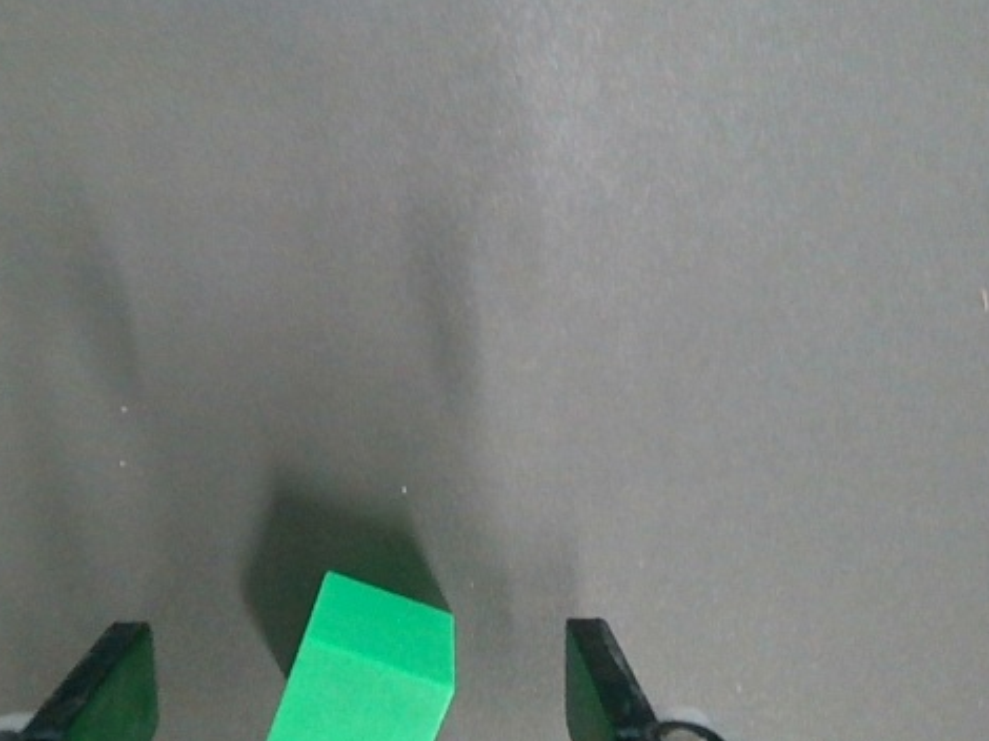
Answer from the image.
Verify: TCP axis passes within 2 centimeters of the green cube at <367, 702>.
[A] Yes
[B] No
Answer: A
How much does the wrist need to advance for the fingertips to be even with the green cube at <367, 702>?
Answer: 10 millimeters
